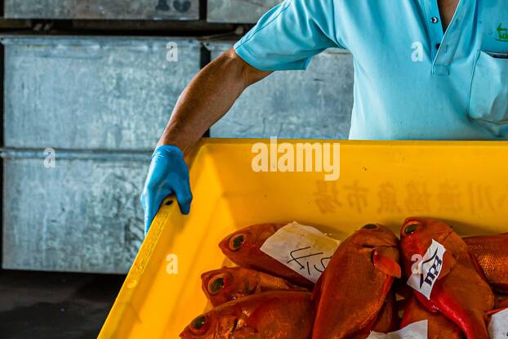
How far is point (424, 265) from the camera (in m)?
2.479
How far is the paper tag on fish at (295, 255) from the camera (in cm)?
268.6
